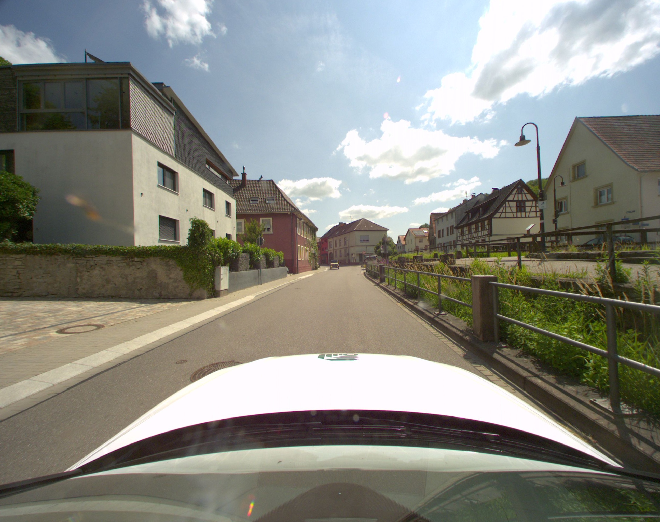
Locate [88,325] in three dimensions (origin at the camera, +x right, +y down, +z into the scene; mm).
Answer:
(-5734, 1521, 5758)

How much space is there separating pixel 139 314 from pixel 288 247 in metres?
22.5

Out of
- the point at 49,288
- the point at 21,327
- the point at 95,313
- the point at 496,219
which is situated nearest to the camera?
the point at 21,327

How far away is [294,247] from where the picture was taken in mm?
29284

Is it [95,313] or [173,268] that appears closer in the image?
[95,313]

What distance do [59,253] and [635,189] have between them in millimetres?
32554

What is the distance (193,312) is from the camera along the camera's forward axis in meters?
7.30

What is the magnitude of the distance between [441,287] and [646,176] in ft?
73.2

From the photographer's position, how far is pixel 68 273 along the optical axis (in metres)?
8.80

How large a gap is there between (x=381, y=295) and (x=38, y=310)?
429 inches

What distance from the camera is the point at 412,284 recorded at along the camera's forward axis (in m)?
8.72

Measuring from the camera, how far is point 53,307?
23.9 ft

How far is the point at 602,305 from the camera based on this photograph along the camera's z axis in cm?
244

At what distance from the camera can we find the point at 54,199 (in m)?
11.3

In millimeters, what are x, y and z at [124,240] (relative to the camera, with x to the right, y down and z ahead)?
(-9615, -863, 11327)

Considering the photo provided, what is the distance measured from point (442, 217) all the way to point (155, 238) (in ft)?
179

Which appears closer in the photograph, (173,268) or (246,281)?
(173,268)

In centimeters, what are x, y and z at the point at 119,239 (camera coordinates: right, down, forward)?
(-987, -92, 1133)

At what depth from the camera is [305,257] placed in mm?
35573

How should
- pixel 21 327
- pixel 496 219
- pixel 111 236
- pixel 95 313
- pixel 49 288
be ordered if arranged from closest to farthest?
pixel 21 327
pixel 95 313
pixel 49 288
pixel 111 236
pixel 496 219

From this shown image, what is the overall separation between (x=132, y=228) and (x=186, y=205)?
4680 mm

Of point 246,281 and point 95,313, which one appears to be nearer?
point 95,313

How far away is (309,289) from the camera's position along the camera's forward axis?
12955mm
